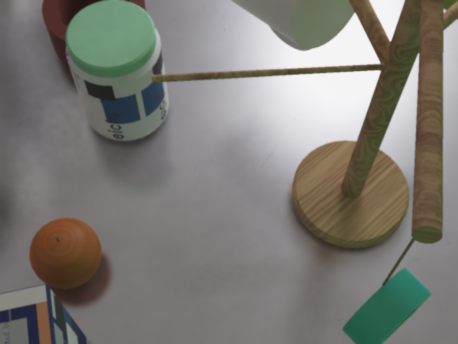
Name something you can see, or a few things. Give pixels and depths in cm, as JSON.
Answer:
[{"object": "mug", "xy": [301, 19], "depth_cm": 52.0}]

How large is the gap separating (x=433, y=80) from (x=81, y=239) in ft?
1.146

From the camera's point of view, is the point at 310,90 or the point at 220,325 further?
the point at 310,90

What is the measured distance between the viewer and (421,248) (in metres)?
0.615

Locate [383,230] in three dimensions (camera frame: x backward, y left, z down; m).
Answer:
(-0.608, -0.143, 0.054)

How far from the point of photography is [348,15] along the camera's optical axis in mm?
560

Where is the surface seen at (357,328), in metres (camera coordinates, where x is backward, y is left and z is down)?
(-0.343, -0.067, 0.081)

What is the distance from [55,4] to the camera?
691 mm

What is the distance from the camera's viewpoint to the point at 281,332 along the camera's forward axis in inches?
22.72

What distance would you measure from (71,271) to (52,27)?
10.47 inches

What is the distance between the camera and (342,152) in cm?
64.7

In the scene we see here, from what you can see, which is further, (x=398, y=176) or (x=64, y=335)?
(x=398, y=176)

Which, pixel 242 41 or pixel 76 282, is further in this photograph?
pixel 242 41

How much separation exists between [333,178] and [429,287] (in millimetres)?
133

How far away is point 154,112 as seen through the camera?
0.645 meters

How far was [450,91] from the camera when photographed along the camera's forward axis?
27.52 inches

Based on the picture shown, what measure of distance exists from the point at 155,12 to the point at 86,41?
190mm

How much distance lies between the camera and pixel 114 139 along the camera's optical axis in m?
0.661
